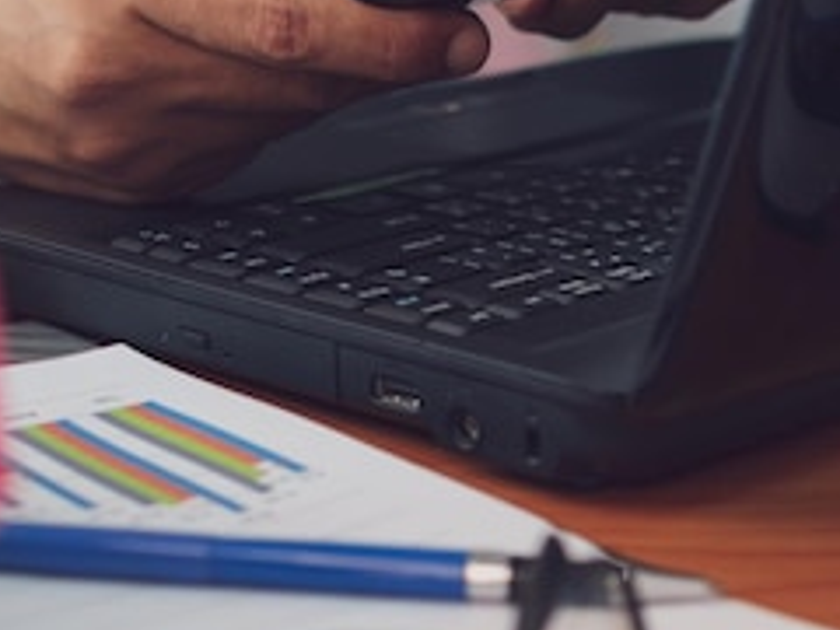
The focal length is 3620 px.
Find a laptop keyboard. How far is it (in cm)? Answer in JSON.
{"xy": [449, 239], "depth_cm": 92.2}
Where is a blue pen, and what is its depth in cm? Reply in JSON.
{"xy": [271, 565], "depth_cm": 75.5}
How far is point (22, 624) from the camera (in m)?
0.735
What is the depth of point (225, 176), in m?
1.017
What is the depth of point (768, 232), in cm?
81.0
